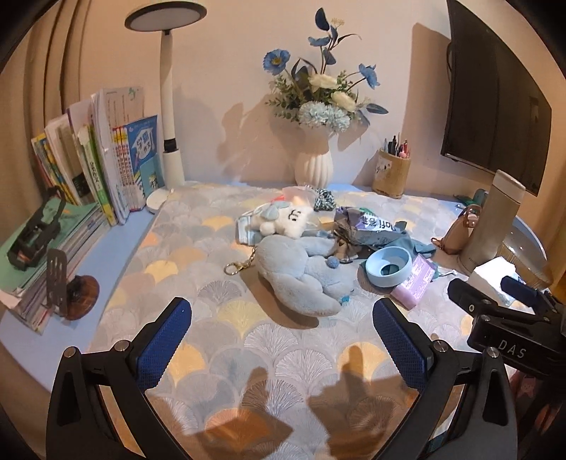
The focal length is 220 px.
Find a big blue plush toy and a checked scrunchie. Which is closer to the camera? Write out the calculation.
Big blue plush toy: at (297, 272), depth ≈ 24.4 cm
Checked scrunchie: at (324, 200), depth ≈ 43.0 cm
Compare the depths: 24.4 < 43.0
Closer: big blue plush toy
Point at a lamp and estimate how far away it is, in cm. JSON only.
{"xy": [170, 106], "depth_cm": 37.7}
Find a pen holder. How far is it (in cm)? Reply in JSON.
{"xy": [391, 173], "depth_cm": 48.5}
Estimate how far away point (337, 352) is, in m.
0.200
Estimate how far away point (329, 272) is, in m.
0.249
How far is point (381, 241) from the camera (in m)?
0.302
